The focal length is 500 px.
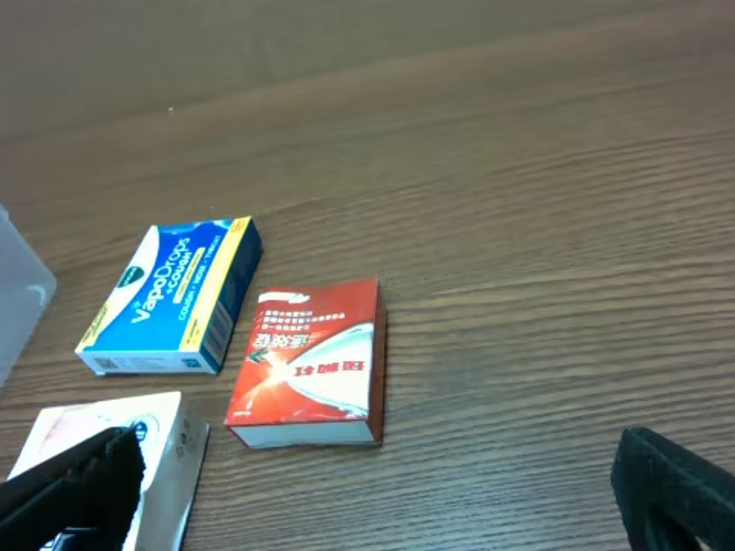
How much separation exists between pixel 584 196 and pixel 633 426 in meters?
0.172

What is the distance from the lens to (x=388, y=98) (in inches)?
19.82

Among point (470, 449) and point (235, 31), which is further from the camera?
point (235, 31)

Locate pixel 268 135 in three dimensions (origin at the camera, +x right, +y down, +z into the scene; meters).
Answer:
(-0.098, -0.140, 0.496)

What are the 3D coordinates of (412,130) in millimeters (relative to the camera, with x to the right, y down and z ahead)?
(41, -131, 449)

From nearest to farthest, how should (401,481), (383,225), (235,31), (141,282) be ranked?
(401,481) < (141,282) < (383,225) < (235,31)

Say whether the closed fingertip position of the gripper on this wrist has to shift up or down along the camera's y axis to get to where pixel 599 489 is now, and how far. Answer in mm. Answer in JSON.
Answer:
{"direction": "down", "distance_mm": 57}

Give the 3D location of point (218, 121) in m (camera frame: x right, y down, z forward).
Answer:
(-0.163, -0.168, 0.542)

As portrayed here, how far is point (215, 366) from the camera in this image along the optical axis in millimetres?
291

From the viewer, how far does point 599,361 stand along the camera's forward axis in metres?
0.252

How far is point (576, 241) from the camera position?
314 millimetres

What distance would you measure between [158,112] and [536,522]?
58.6 centimetres

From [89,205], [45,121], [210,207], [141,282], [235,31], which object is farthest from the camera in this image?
[45,121]

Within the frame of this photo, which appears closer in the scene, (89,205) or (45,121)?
(89,205)

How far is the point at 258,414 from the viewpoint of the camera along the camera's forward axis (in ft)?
0.775

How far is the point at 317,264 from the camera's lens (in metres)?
0.346

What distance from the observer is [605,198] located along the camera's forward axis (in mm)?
337

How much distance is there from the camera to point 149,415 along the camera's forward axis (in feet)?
0.775

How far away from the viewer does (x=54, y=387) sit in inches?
12.27

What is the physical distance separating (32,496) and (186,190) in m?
0.415

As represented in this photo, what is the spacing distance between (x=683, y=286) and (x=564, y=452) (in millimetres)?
125

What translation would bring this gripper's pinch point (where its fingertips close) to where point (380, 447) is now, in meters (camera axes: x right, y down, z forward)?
(0.006, 0.050, 0.148)

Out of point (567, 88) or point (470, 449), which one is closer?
point (470, 449)

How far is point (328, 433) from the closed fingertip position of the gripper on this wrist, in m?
0.148

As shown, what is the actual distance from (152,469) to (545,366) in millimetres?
194

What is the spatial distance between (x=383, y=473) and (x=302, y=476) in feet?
0.130

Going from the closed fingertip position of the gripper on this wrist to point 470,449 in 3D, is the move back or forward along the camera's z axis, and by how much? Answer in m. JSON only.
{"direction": "forward", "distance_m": 0.138}
